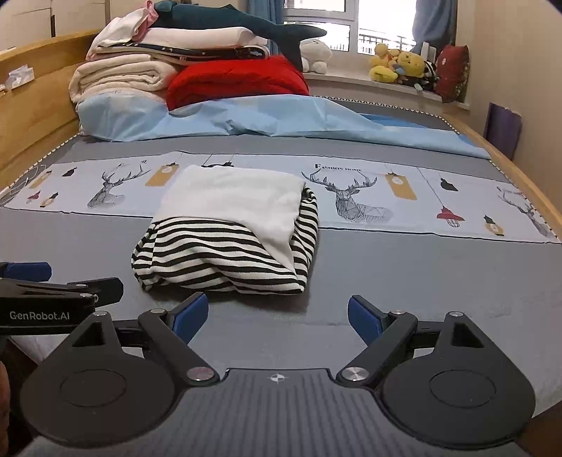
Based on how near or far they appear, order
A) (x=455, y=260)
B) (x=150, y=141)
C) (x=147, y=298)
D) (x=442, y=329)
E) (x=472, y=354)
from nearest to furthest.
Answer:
(x=472, y=354) → (x=442, y=329) → (x=147, y=298) → (x=455, y=260) → (x=150, y=141)

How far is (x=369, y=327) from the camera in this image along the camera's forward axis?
10.4 cm

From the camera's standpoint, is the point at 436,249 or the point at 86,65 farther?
the point at 86,65

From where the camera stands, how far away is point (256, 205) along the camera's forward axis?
40.3 cm

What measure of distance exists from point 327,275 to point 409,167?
50.5cm

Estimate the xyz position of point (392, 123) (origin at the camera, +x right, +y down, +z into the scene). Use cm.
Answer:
(48.5, -48.6, 98.7)

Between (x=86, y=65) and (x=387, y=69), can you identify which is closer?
(x=86, y=65)

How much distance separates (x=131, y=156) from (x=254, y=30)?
0.737m

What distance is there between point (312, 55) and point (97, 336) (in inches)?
61.82

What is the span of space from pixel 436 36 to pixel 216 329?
2.119 m

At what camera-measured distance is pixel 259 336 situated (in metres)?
0.314

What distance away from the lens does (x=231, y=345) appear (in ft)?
0.994

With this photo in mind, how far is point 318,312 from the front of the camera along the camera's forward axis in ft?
1.118

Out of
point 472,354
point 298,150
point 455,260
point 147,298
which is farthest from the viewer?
point 298,150

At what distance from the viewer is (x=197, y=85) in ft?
2.788

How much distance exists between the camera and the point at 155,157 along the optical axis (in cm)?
74.1

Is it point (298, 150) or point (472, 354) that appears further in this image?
point (298, 150)

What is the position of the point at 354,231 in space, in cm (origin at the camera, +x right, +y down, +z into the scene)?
(13.7, -1.1, 47.0)

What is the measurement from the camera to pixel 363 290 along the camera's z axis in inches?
14.41

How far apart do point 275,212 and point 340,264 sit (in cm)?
13.1

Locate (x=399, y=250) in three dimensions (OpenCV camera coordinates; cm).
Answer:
(21.1, 2.4, 43.1)

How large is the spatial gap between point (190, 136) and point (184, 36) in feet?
1.616

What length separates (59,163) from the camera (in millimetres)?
794
